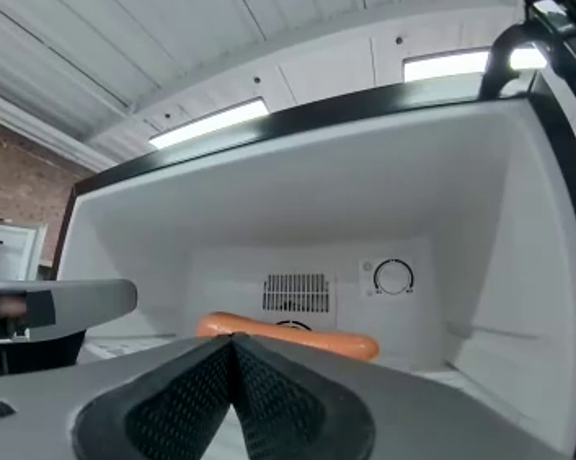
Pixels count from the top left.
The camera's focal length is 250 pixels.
Q1. Distance of point <113, 330> from the lens?
A1. 23.0 cm.

Q2. Distance of point <170, 335> from the lens?
A2. 31.3 cm.

Q3. Distance of point <320, 325> from the lens?
A3. 29.8 cm.

